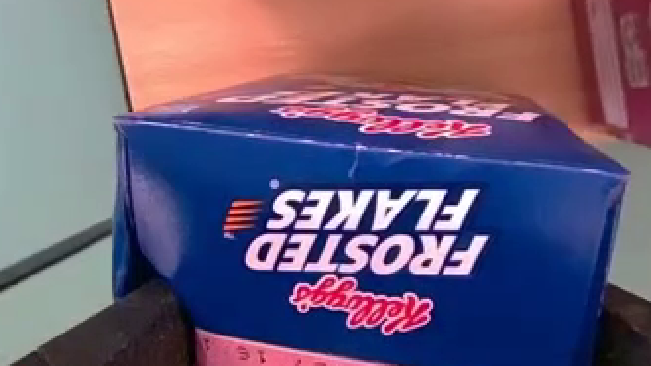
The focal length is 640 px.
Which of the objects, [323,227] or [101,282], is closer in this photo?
[323,227]

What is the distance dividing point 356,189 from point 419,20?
0.439 ft

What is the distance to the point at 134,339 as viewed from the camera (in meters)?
0.078

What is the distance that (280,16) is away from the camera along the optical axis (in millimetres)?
213

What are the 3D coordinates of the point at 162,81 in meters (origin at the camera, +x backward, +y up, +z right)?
(-0.222, 0.035, -0.056)

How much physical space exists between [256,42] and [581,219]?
15.4 centimetres

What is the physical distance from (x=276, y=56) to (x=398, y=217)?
14.1 cm

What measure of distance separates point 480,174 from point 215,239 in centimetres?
3.8

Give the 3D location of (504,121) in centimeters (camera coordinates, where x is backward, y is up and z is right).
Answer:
(-11.9, 1.1, 3.3)

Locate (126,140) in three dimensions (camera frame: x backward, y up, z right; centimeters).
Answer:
(-9.4, 0.6, -2.9)

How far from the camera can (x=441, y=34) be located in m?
0.206

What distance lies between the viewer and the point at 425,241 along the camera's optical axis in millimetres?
86

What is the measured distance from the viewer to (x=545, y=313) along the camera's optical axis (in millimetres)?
84

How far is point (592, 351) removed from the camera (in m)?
0.086

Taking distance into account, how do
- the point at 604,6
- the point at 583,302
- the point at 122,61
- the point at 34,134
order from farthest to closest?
the point at 34,134 > the point at 122,61 > the point at 604,6 > the point at 583,302

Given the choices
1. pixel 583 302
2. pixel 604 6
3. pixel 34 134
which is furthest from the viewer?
pixel 34 134

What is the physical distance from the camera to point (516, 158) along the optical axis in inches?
3.31

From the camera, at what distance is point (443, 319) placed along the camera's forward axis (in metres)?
0.087

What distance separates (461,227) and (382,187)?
12 millimetres

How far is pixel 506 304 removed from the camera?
0.085m

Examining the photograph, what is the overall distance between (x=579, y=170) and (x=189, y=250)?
54 millimetres

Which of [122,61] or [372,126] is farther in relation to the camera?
[122,61]

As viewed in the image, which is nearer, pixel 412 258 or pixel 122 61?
pixel 412 258
